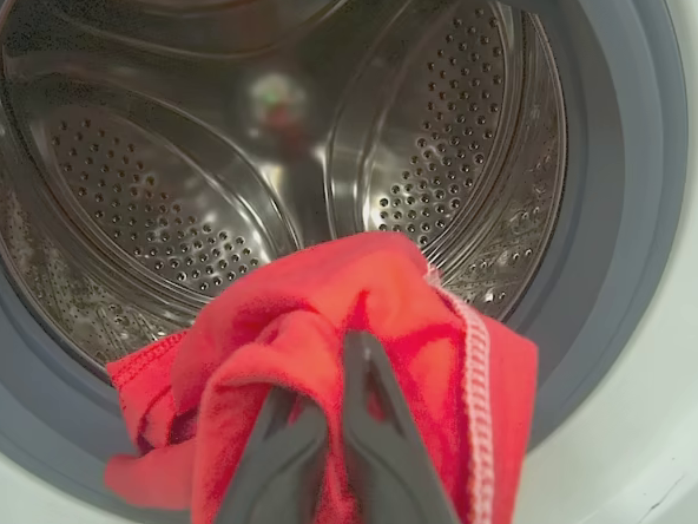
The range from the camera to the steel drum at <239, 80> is 551 mm.
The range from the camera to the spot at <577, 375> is 276 mm.
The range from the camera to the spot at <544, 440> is 297 mm.
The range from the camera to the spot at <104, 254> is 612 mm.
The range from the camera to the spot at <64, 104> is 550 mm.
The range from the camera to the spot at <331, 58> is 540 mm.
